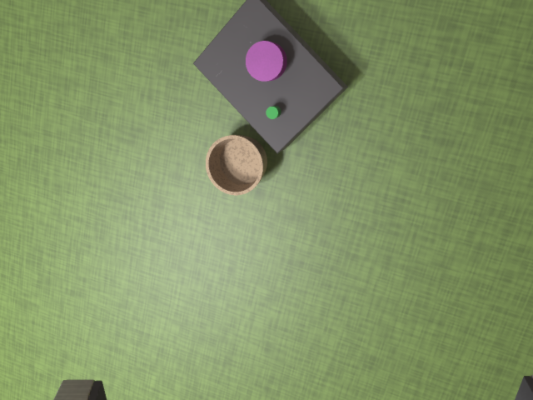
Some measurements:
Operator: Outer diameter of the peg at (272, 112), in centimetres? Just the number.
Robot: 0.7
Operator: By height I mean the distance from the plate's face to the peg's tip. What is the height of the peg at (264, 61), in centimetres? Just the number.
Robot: 1.0
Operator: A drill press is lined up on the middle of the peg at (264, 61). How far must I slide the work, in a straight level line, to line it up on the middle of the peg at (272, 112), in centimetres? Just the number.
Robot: 3.0
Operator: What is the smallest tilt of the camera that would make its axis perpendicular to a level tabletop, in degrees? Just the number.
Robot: 21
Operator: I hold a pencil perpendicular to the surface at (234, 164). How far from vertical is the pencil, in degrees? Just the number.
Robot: 0
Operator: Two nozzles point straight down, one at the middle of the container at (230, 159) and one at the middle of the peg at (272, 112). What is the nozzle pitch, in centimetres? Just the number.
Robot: 4.4
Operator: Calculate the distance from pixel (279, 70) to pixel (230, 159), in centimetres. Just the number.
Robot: 7.5
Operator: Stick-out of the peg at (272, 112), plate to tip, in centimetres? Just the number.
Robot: 0.7
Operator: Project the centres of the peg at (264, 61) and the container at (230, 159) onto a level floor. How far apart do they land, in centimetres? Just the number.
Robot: 6.8
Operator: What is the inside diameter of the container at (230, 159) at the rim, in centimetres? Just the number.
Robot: 3.5
